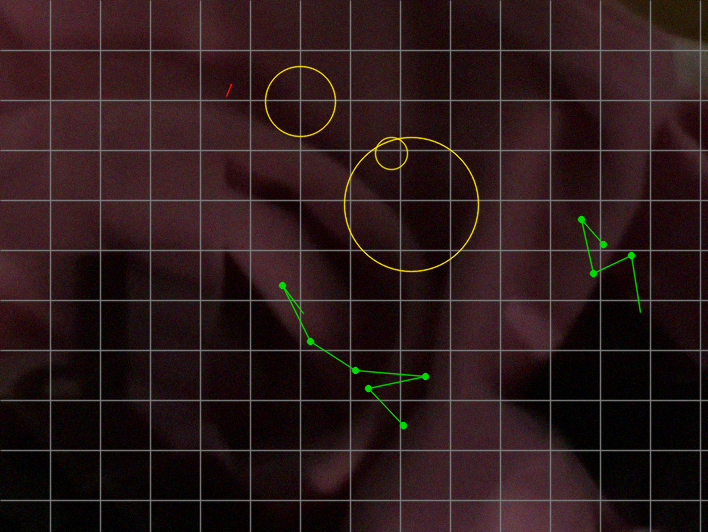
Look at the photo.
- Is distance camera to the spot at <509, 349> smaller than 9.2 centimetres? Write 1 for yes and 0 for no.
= 0
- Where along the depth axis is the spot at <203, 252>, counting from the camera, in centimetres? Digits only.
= 15.6
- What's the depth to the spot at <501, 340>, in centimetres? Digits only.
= 15.3
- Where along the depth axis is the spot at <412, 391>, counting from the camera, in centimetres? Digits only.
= 15.6
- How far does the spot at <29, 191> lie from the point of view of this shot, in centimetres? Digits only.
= 15.2
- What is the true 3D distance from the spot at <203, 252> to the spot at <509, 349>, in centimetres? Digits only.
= 4.3
